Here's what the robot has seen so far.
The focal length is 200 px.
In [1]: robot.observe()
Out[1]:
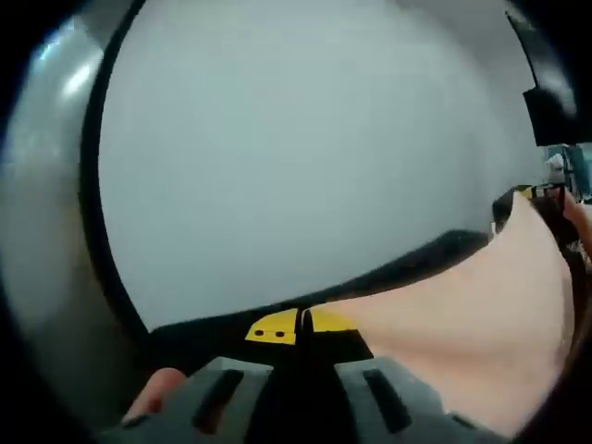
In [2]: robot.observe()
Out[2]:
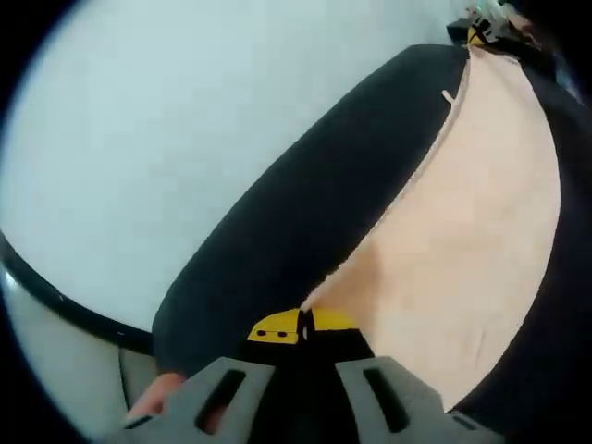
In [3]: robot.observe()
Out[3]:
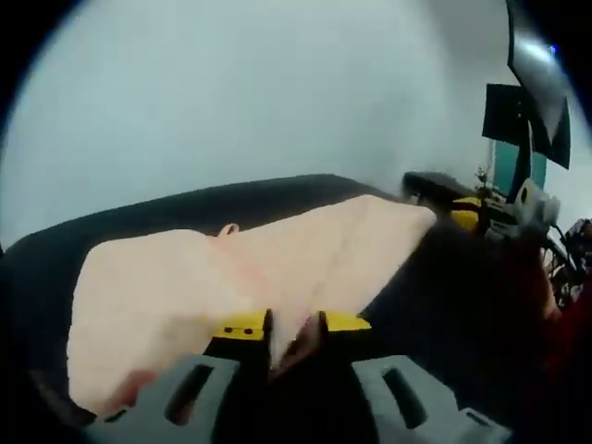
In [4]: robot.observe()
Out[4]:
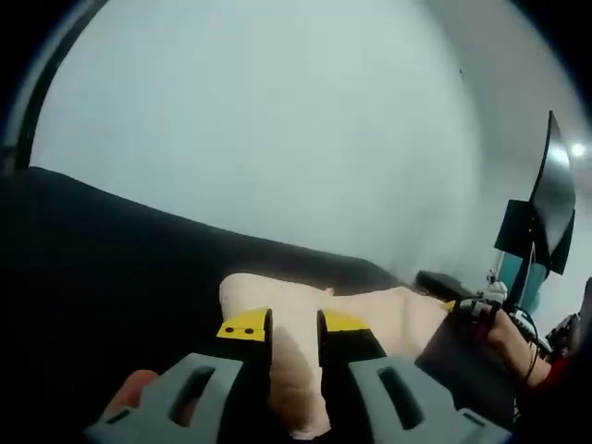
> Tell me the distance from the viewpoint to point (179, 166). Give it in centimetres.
33.5 cm
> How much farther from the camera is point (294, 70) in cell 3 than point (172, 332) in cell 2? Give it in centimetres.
13.0 cm
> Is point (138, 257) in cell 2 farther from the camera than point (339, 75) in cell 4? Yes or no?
No
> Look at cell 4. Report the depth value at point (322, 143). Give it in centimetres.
47.2 cm
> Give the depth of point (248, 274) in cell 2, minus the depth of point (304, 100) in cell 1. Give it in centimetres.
-21.9 cm
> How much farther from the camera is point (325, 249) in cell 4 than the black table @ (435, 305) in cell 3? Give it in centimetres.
45.1 cm
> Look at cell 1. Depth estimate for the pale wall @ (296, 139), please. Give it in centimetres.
46.7 cm
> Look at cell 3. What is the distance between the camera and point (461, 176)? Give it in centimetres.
157.4 cm
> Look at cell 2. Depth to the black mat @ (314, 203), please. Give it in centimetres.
24.4 cm
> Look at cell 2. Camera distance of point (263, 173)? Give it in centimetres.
36.3 cm
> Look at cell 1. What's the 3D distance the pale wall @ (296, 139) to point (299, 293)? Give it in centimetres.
41.0 cm
